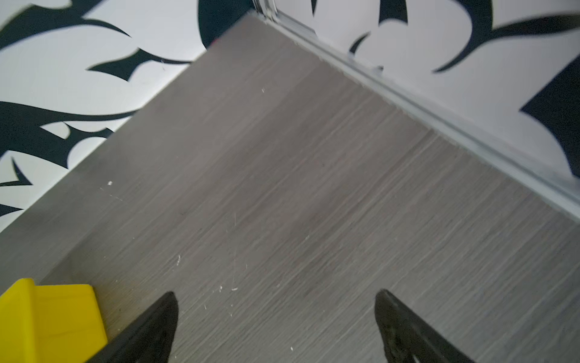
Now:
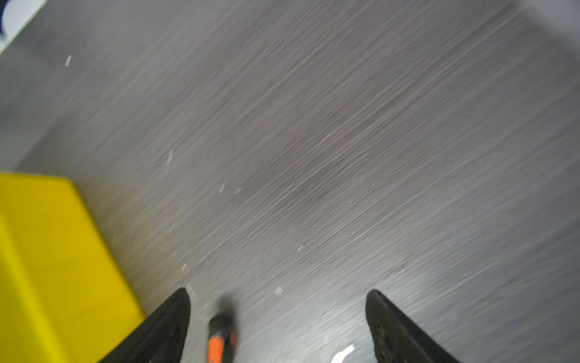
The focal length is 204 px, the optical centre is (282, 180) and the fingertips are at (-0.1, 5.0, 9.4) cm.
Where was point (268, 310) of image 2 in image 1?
out of view
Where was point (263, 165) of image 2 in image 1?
[257, 264]
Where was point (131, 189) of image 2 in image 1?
[143, 290]
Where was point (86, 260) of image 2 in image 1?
out of view
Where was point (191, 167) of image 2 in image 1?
[195, 268]
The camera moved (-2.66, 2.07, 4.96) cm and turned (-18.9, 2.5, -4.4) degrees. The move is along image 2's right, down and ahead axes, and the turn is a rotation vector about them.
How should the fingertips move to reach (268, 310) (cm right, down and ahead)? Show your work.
Same point in image 1: out of view, so can't triangulate
Depth by eye: about 19.2 cm
Right of the camera: about -1.3 cm
Down from the camera: about 11.5 cm
From the fingertips = (right, down, depth) - fingertips = (-1.3, 11.5, 19.2) - (-0.1, 5.0, 9.4) = (-1.2, 6.5, 9.8) cm
Would the fingertips close on that exact spot? no
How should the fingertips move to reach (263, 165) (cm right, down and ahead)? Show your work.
Same point in image 1: (257, 264)
Lens distortion: small, but non-square pixels can throw off triangulation
Depth by eye: about 20.3 cm
Right of the camera = (x - centre x) * depth / focal length = (263 - 282) * 20.3 / 204 = -1.9 cm
Down from the camera = (y - centre y) * depth / focal length = (165 - 180) * 20.3 / 204 = -1.5 cm
From the fingertips = (right, down, depth) - fingertips = (-1.9, -1.5, 20.3) - (-0.1, 5.0, 9.4) = (-1.8, -6.5, 10.9) cm
Would the fingertips close on that exact spot? no
